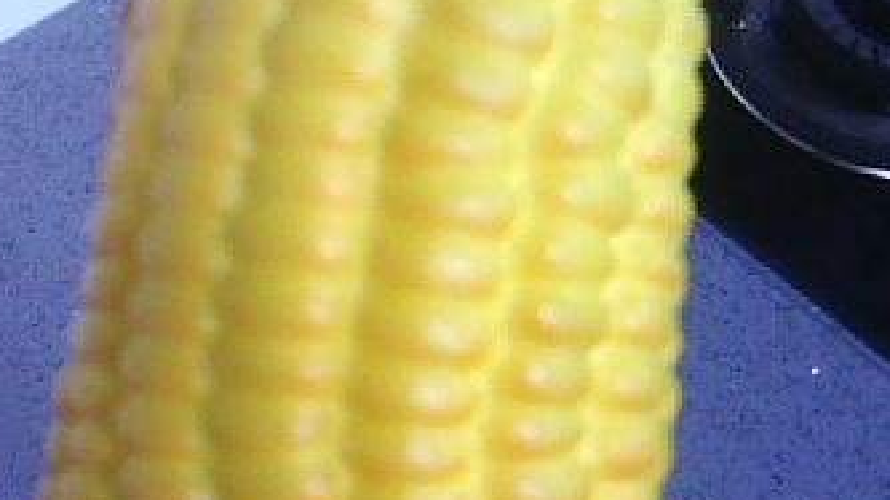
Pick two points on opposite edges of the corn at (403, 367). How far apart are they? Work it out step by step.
Real size ≈ 4.2 cm
Edge pixels: (73, 342), (678, 389)
Size in pixels = √((678 − 73)² + (389 − 342)²) = 607 px
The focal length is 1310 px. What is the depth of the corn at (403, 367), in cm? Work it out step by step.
Depth = focal length × real size / size in pixels = 1310 × 4.2 / 607 = 9.1 cm
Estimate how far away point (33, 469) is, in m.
0.50
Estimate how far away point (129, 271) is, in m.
0.09
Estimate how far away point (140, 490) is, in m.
0.09
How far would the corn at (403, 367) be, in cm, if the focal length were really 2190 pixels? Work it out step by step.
Depth = focal length × real size / size in pixels = 2190 × 4.2 / 607 = 15.2 cm
